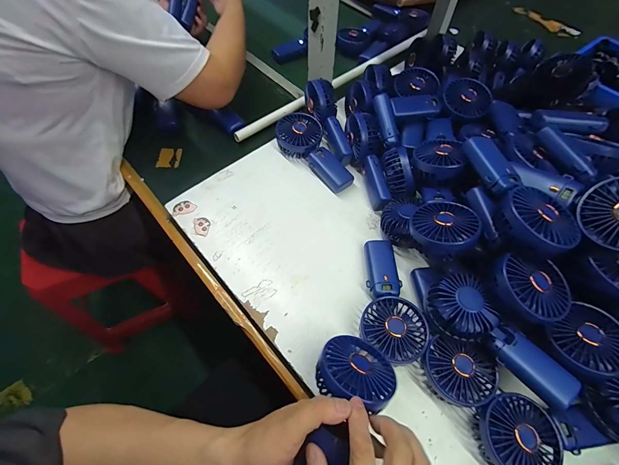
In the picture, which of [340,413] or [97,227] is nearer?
[340,413]

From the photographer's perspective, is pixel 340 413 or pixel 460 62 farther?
pixel 460 62

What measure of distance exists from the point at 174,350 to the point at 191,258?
74.9 centimetres

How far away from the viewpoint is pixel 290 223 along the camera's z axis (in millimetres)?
519

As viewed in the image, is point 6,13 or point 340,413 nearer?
point 340,413

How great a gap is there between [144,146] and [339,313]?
0.534 metres

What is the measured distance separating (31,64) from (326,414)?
0.597m

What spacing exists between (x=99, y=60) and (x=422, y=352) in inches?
25.52

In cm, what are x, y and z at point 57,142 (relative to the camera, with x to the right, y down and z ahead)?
(-42.7, -15.2, 51.9)

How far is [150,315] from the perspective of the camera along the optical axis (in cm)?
108.4

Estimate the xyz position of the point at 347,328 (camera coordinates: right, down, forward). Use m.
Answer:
(0.055, 0.137, 0.441)

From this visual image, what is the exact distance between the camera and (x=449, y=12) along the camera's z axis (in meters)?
0.810

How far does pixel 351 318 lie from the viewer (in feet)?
1.471

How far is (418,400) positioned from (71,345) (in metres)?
1.324

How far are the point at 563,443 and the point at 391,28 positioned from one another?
976mm

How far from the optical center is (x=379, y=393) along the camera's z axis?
314mm

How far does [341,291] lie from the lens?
0.472 metres

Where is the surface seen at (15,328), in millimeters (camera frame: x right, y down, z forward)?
(-1195, 391, 1248)

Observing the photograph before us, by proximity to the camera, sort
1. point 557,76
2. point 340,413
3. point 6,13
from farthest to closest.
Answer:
1. point 557,76
2. point 6,13
3. point 340,413

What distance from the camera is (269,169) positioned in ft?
1.932

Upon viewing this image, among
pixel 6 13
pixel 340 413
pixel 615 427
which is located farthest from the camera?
pixel 6 13

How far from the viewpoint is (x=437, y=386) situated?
371 mm

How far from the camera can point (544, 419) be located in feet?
1.178
